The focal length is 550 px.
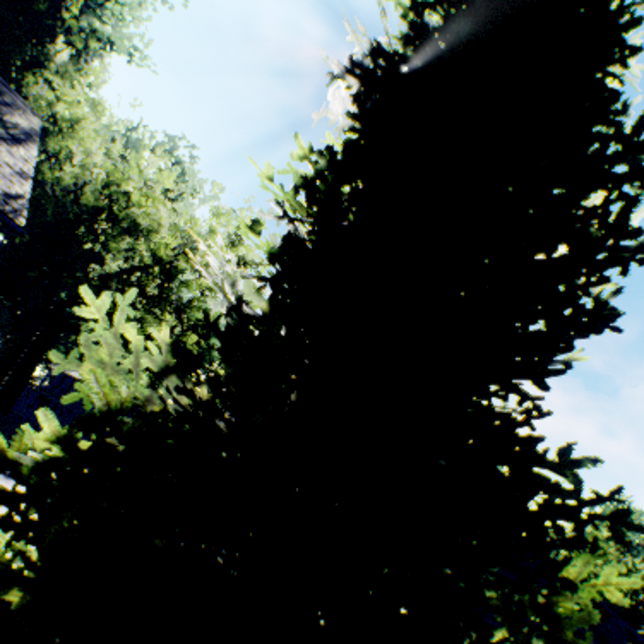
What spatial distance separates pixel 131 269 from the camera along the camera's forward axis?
22366mm

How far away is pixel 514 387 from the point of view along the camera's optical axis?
649cm

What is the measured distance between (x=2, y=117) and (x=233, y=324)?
514 inches

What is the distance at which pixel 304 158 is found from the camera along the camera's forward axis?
8071mm

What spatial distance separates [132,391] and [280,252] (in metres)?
2.49

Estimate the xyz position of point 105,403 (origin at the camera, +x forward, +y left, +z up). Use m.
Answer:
(4.32, 1.75, -0.66)

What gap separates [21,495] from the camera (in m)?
5.42

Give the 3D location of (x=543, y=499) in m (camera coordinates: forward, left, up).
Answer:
(5.44, -2.16, -1.75)

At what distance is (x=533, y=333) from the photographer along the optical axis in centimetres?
713

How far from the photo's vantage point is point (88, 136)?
69.1 ft

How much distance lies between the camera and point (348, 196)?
7321 mm

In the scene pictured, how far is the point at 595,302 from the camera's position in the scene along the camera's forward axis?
7156 millimetres

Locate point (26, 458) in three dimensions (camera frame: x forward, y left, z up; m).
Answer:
(5.02, 2.81, -1.30)

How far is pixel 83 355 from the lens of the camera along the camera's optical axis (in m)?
52.2
